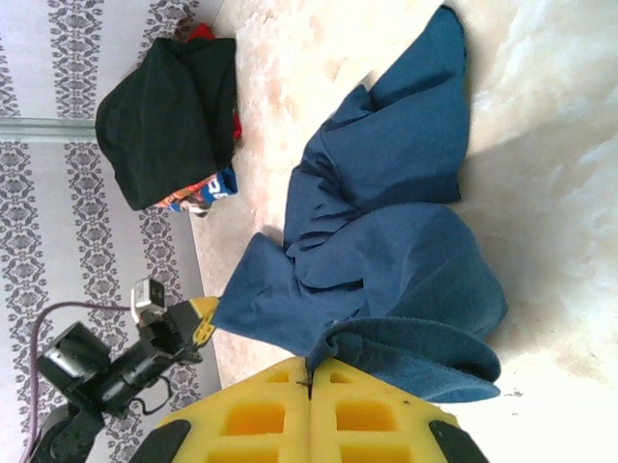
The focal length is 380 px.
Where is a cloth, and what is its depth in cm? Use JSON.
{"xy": [164, 125], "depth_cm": 58.1}
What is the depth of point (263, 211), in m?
0.58
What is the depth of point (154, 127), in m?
0.59
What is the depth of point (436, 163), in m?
0.29
